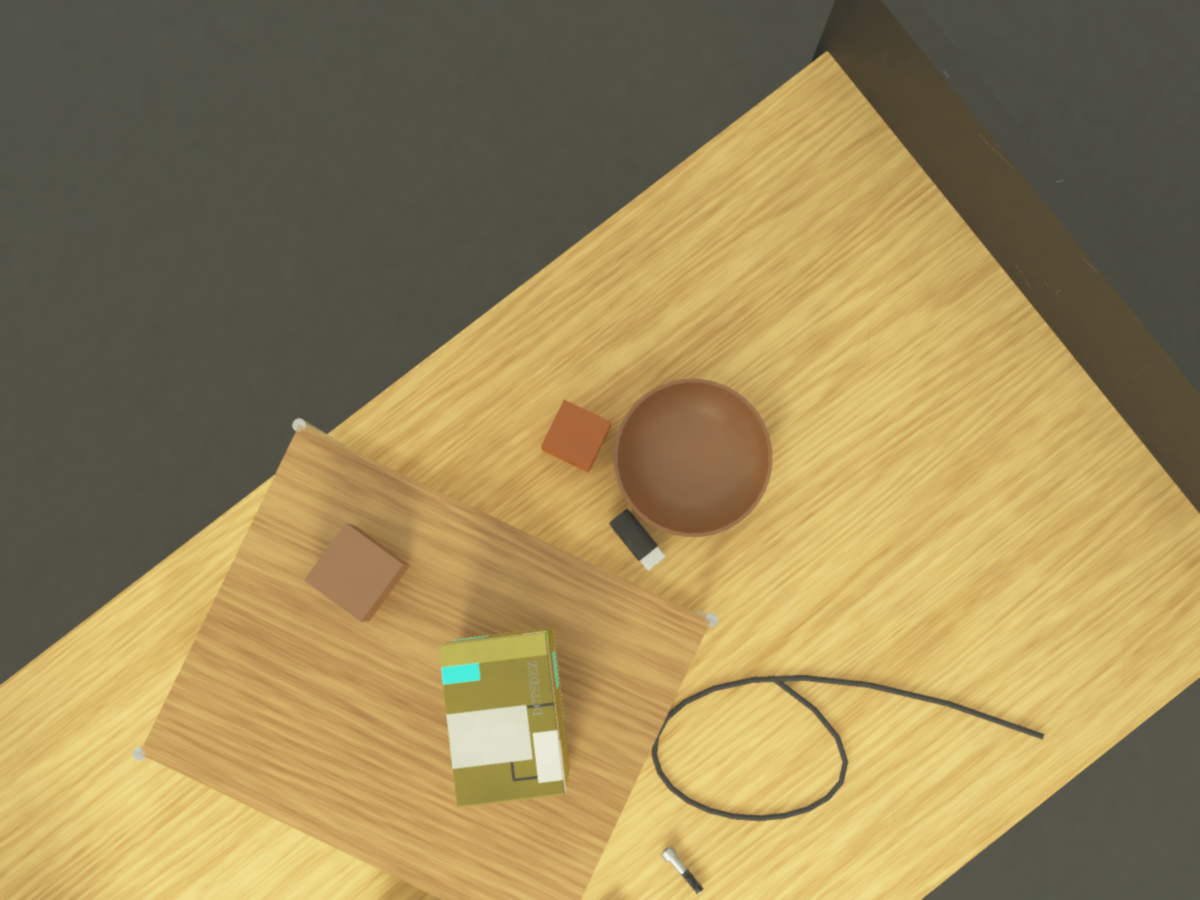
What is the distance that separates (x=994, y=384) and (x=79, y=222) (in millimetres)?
1156

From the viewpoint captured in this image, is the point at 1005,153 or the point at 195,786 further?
the point at 195,786

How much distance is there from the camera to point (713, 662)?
1428 millimetres

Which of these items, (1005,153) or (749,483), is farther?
(749,483)

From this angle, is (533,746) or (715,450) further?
(715,450)

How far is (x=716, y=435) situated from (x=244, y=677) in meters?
0.421

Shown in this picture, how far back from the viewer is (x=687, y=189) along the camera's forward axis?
4.784ft

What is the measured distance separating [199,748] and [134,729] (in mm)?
215

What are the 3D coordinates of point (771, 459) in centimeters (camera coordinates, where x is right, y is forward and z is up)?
(13.2, 141.1, -0.7)

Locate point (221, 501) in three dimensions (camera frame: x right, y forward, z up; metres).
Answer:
(-0.432, 2.098, -0.059)

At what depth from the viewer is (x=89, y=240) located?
2122mm

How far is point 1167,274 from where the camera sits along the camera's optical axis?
2.118 metres

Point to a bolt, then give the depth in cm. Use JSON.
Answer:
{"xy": [681, 868], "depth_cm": 140.6}

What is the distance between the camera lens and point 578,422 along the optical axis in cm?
140.3

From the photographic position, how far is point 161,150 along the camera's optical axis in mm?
2130

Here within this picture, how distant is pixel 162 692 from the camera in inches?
56.17

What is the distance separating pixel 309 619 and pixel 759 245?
476 mm

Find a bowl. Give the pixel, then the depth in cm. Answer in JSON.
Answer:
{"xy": [693, 457], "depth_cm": 143.7}

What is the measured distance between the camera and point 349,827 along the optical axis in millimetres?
1227
